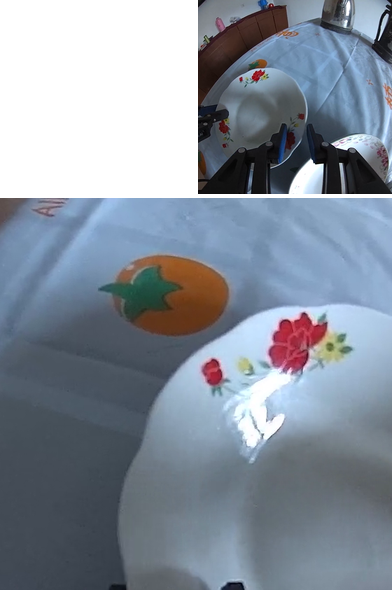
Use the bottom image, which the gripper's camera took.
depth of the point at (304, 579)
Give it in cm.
13.6 centimeters, roughly.
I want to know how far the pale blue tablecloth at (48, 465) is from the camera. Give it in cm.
The camera is 14.9 centimeters from the pale blue tablecloth at (48, 465).
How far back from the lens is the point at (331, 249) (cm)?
The camera is 23.4 centimeters from the point at (331, 249).
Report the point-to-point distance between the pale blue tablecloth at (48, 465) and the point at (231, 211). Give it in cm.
Estimated: 18.0 centimeters.
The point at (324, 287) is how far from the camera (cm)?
That's 21.6 centimeters.
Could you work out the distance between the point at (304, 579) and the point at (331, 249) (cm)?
Somewhere around 18.4 centimeters.
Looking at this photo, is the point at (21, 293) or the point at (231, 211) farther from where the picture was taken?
The point at (231, 211) is the farther one.
